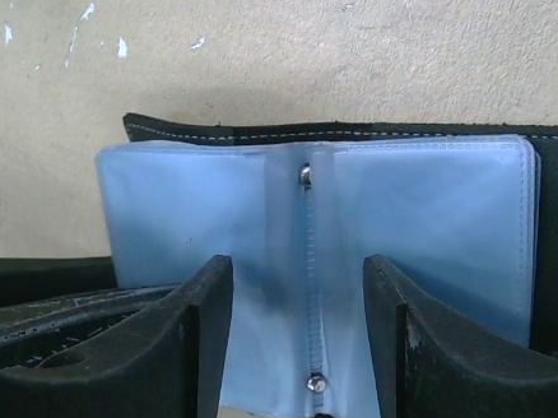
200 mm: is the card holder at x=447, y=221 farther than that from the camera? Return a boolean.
False
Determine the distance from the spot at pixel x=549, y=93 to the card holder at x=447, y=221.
~40 mm.
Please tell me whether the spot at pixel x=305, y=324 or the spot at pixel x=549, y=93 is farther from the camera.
The spot at pixel x=305, y=324.
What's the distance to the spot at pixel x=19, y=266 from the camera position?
~156 mm.
